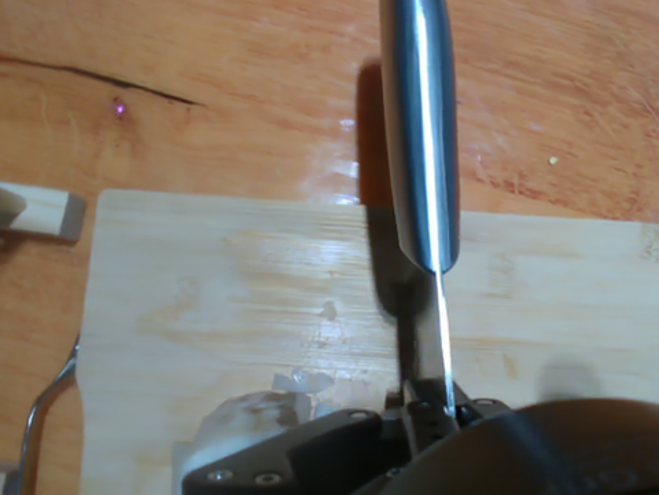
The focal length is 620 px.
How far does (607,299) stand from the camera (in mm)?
264

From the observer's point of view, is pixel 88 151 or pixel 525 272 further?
pixel 88 151

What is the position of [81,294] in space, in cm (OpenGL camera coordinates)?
(-11.1, -2.1, -27.9)

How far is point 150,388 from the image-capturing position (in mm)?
258

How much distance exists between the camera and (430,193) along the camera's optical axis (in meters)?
0.175

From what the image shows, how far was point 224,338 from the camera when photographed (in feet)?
0.855

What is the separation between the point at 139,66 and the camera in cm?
29.7

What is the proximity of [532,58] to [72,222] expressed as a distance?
226 mm

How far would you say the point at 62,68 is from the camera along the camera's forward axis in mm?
297

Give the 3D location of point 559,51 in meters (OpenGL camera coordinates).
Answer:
(0.110, 0.094, -0.300)

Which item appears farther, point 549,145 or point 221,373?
point 549,145

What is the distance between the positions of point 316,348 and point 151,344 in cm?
6.9

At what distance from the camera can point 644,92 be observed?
29.8 cm

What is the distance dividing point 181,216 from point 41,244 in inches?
2.75

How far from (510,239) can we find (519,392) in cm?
6.4

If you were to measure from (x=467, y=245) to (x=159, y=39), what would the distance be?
0.574ft

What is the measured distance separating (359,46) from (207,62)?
0.073m

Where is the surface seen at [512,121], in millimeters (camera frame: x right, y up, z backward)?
(87, 59, -295)

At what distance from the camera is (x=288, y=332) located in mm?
262

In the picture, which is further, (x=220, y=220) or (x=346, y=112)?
(x=346, y=112)

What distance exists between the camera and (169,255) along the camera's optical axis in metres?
0.265
